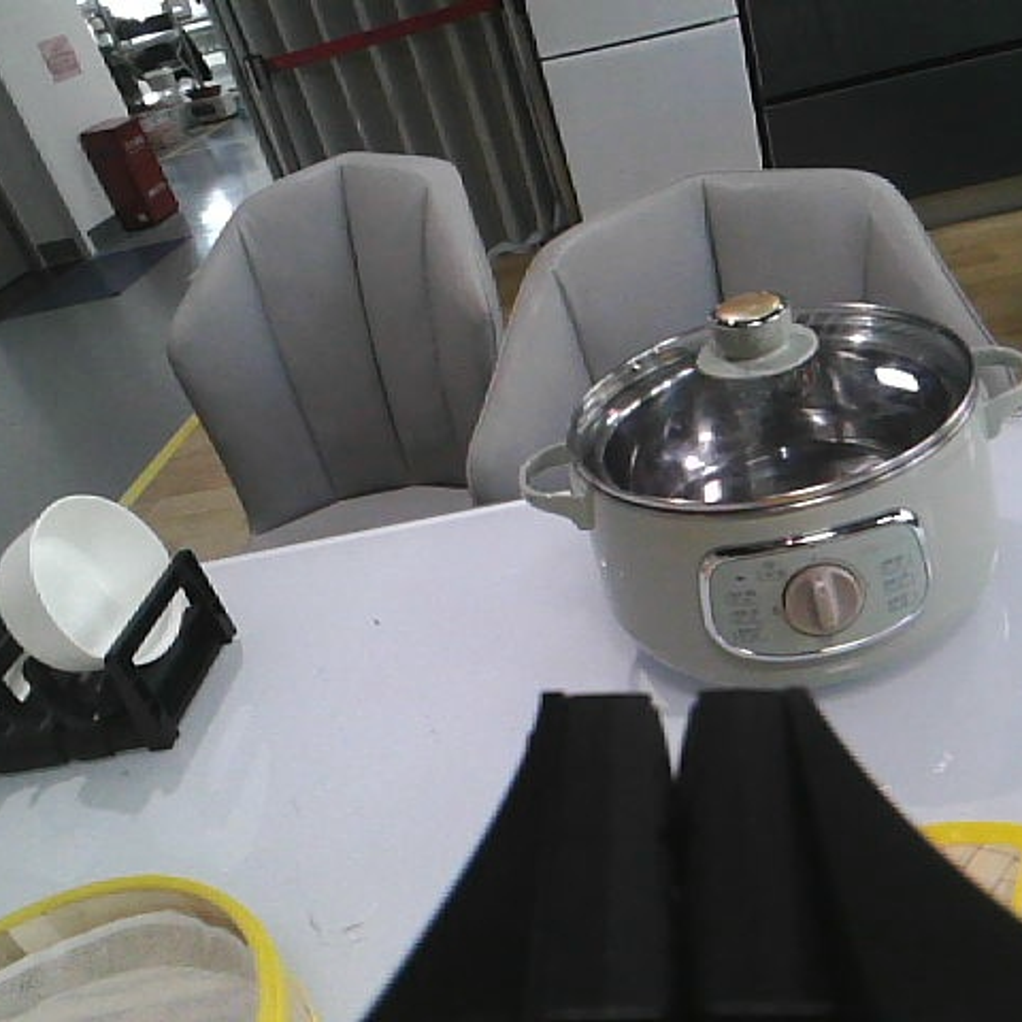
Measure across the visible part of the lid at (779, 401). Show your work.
Physical span ≈ 23.5 cm
Endpoints: (582, 401), (971, 401)
Span in pixels = 971 − 582 = 389 px
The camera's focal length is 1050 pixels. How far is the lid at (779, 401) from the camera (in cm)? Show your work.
Distance from the camera = focal length × physical span / span in pixels = 1050 × 23.5 / 389 = 63.4 cm
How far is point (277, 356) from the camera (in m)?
1.530
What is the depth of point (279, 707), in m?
0.701
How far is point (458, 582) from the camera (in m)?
0.785
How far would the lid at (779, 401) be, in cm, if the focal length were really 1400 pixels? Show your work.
Distance from the camera = focal length × physical span / span in pixels = 1400 × 23.5 / 389 = 84.6 cm
